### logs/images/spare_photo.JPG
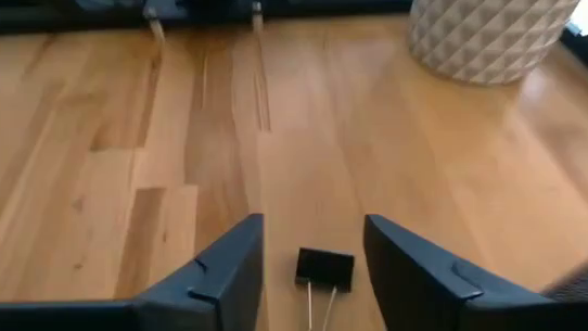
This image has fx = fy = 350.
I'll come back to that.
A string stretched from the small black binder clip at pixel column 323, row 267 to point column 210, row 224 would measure 7.8 cm.
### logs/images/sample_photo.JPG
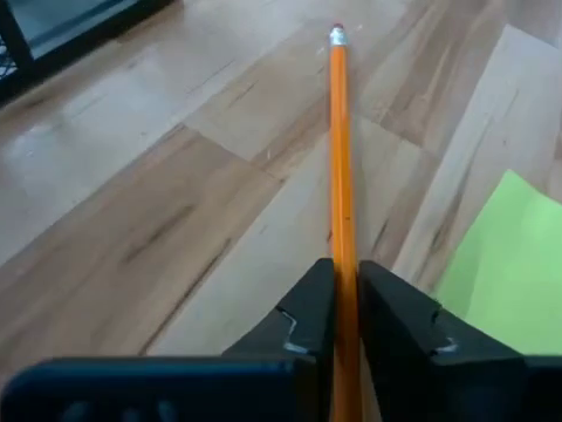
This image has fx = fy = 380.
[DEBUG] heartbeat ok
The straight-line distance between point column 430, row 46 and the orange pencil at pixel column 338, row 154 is 9.2 cm.
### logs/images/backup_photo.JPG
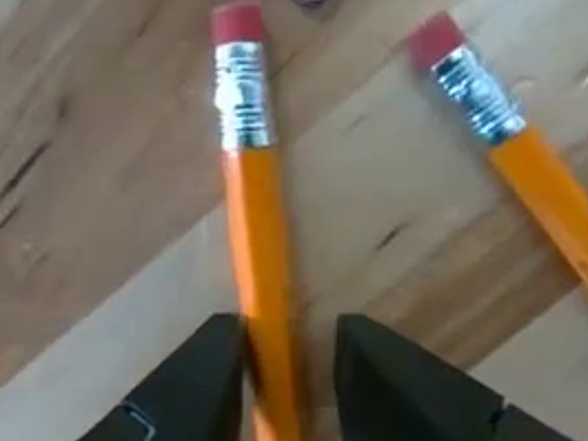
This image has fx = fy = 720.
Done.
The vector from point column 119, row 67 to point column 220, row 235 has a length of 2.8 cm.
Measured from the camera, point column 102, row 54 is 10.1 cm away.
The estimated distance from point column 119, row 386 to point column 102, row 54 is 4.9 cm.
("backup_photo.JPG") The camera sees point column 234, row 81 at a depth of 9.9 cm.
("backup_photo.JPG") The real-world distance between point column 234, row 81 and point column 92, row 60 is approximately 2.1 cm.
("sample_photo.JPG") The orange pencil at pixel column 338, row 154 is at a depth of 11.0 cm.
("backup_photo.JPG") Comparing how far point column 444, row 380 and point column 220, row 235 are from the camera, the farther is point column 220, row 235.
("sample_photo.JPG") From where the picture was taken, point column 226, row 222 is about 10.1 cm away.
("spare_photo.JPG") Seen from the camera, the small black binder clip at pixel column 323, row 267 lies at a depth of 20.1 cm.
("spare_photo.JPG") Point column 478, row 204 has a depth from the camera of 24.1 cm.
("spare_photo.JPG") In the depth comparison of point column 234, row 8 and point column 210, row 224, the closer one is point column 210, row 224.
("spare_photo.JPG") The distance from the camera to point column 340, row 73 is 32.9 cm.
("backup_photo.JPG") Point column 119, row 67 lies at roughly 10.1 cm from the camera.
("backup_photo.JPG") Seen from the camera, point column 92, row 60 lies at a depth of 10.1 cm.
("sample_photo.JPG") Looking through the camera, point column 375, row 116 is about 12.8 cm away.
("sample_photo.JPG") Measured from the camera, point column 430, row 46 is 16.3 cm away.
